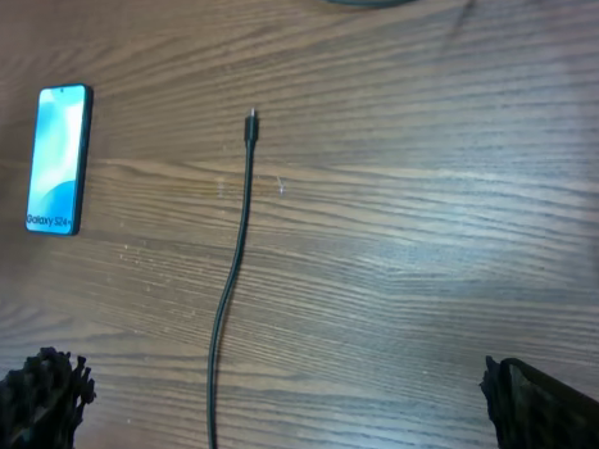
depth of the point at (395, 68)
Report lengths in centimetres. 30.9 centimetres
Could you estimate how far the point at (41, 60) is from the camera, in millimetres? 463 millimetres
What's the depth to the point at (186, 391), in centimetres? 36.0 centimetres
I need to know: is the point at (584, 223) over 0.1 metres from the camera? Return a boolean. true
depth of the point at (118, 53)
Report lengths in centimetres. 41.8 centimetres
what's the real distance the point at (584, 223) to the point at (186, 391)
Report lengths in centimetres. 32.7 centimetres
